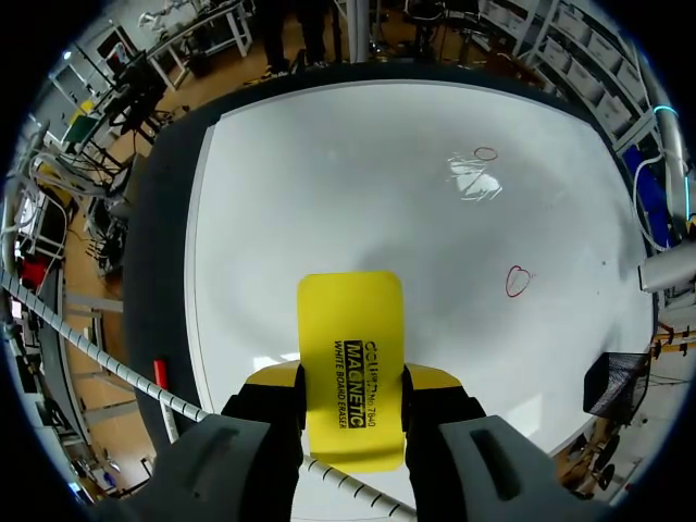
<question>What's the camera's distance to the spot at pixel <397, 193>, in cm? Round it. Say it as you would aloud.</question>
<answer>twenty-two centimetres</answer>
<question>At what distance from the camera does the eraser @ <350, 359> appear, in cm? Round it. Say it as you would aloud.</question>
<answer>nine centimetres</answer>
<question>Depth estimate for the spot at pixel <476, 369>, please. In cm, please. Round it. Say it as you would aloud.</question>
<answer>eighteen centimetres</answer>
<question>For my depth test, please say which of the spot at pixel <409, 355> and the spot at pixel <357, 85> is the farther object.</question>
<answer>the spot at pixel <357, 85></answer>
<question>Find the depth of the spot at pixel <349, 413>. In cm, please. Round it. Say it as you would aloud.</question>
<answer>nine centimetres</answer>
<question>Give the depth of the spot at pixel <485, 253> relative to the camera. In cm, please. Round it. Say it as you would aloud.</question>
<answer>twenty centimetres</answer>
<question>I'd like to know the distance between the spot at pixel <349, 413> and the eraser @ <350, 359>. In cm, please. Round it. Say it as you would aloud.</question>
<answer>three centimetres</answer>
